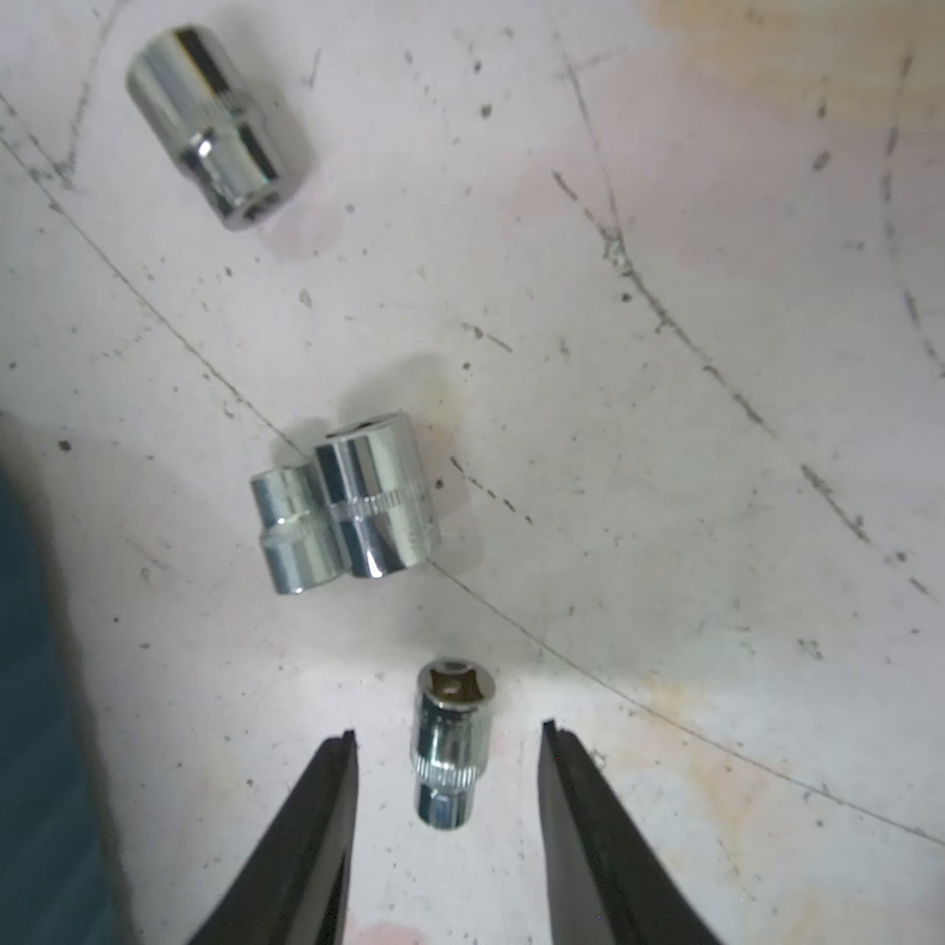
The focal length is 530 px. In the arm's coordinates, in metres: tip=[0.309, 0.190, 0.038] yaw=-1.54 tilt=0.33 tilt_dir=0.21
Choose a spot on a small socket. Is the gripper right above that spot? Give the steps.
Small socket: at (442, 753)
Where the gripper would land: (447, 728)
Gap right in the picture ≈ -0.001 m
Gap up in the picture ≈ -0.005 m
Picture right, in the arm's axes = (cos(yaw), sin(yaw)) = (cos(-1.54), sin(-1.54)) = (0.031, -1.000)
Picture up, in the arm's axes = (-sin(yaw), cos(yaw)) = (1.000, 0.031)
Move = gap right · picture right + gap up · picture up = -0.001 · (0.031, -1.000) + (-0.005) · (1.000, 0.031) = (-0.005, 0.001) m
New position = tip + move = (0.309, 0.190) + (-0.005, 0.001) = (0.304, 0.191) m
Distance to move = √((-0.005)² + 0.001²) = 0.005 m
Lined up (within 0.02 m)? 0.005 < 0.02, so yes
